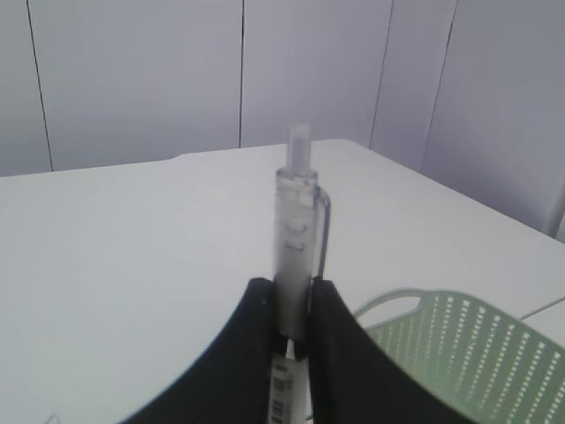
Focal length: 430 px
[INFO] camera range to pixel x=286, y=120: 106.1 centimeters
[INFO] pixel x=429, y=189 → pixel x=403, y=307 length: 38.3 centimeters
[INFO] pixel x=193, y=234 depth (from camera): 58.4 centimeters
